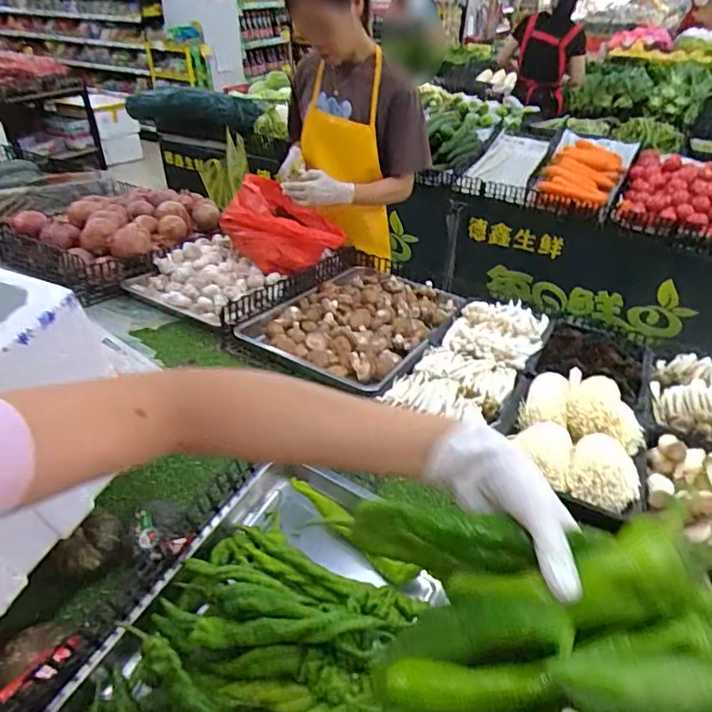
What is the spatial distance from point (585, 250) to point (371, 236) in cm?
84.2

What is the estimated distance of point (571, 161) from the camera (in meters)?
1.879

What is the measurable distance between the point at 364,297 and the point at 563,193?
93.3 centimetres

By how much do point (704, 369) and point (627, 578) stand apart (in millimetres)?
998

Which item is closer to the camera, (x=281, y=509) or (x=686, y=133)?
(x=281, y=509)

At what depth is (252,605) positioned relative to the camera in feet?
2.160

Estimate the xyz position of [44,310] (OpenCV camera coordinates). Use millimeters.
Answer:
(-357, -52, 586)

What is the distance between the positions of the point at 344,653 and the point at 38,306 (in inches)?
21.84

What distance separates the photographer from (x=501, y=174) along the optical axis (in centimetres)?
207.5

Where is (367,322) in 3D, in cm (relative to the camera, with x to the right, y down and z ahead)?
(2.8, -8.4, 129.5)

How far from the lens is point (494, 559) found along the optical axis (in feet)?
1.156

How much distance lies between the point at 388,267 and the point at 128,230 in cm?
72.8

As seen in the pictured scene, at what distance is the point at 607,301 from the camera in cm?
191.4

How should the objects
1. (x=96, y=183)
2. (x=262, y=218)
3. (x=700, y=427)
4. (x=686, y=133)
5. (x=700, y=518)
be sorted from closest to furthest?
(x=700, y=518) < (x=700, y=427) < (x=262, y=218) < (x=96, y=183) < (x=686, y=133)

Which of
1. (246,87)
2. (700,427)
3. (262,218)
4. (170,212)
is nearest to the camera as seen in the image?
(700,427)

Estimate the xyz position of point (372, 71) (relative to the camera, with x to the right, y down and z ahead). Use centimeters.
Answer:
(4.0, -70.6, 126.6)

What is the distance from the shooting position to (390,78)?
1.208 metres

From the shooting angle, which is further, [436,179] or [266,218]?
[436,179]

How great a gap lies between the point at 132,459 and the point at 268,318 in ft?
3.024

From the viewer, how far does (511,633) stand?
29.1 cm

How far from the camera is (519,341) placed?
3.892 ft

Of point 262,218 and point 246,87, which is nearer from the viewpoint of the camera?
point 262,218

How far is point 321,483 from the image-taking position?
0.866 m
